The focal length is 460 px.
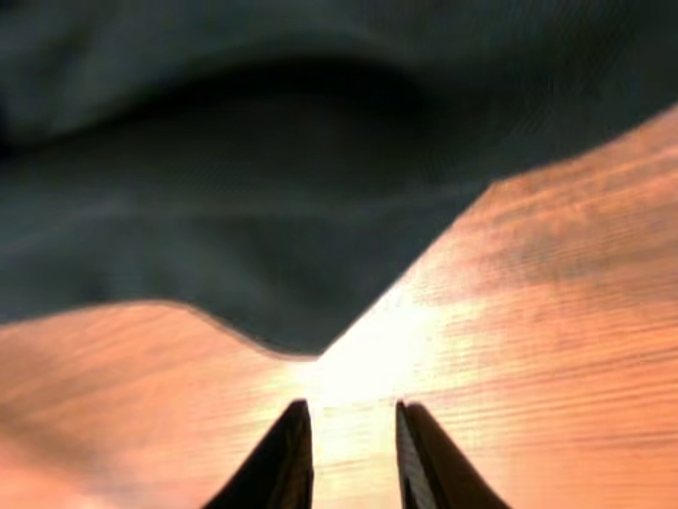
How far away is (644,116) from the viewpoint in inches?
3.27

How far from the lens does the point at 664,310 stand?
4.15 inches

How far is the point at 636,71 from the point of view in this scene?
0.080 m

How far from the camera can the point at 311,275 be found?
0.134 meters

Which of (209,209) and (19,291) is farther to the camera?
(19,291)

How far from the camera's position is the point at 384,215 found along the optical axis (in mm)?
113

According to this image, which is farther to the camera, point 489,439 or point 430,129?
point 489,439

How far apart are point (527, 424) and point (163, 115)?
0.143m

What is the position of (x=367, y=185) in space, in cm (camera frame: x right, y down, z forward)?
(0.7, -1.6, 10.9)

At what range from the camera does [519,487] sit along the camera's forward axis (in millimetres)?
168

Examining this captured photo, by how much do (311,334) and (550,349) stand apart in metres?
0.072

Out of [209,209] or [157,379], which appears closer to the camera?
[209,209]

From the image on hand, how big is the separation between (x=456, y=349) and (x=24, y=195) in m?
0.141

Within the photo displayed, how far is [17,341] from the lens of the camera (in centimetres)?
22.0

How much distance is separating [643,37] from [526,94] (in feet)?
0.070

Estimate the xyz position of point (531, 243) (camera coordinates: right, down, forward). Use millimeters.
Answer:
(46, -3, 106)

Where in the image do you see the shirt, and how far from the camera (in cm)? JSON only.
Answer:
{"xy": [242, 184], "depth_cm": 11.9}

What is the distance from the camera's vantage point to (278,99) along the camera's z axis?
4.30 inches
